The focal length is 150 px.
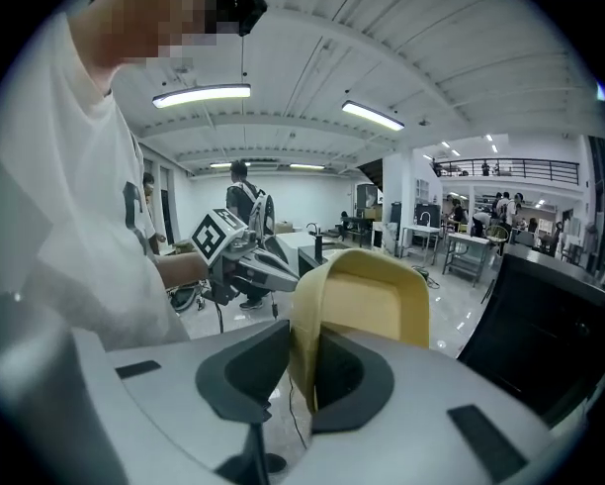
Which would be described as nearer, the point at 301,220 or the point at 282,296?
the point at 282,296

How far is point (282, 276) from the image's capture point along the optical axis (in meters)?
0.221

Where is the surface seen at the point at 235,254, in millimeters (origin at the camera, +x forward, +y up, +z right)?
(219, -19, -103)

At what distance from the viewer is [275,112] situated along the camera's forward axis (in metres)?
2.149

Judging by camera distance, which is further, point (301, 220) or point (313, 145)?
point (301, 220)

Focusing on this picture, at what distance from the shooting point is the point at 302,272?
60.03 inches

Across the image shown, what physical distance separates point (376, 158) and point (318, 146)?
67.28 inches

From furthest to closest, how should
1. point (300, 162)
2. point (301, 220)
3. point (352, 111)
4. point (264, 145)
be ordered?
1. point (301, 220)
2. point (300, 162)
3. point (264, 145)
4. point (352, 111)

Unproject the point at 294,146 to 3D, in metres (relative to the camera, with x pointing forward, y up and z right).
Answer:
(3.752, 2.656, -0.226)

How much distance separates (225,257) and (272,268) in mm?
73

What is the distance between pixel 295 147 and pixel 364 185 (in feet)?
8.556

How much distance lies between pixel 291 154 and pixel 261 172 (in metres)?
1.240

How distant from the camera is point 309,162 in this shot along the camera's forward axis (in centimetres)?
466.9

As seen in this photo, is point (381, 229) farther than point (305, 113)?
Yes

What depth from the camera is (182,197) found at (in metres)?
3.503

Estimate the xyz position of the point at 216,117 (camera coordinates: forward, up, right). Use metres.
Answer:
(1.921, 2.165, -1.461)

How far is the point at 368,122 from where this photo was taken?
7.990 ft

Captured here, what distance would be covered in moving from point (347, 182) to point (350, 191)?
0.369 m

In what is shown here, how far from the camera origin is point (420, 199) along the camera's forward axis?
397.8 centimetres

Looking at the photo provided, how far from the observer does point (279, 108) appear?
80.53 inches

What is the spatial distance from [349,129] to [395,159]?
5.641 ft

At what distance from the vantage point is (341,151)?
410.9 cm

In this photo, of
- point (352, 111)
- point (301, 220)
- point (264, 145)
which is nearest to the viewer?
point (352, 111)
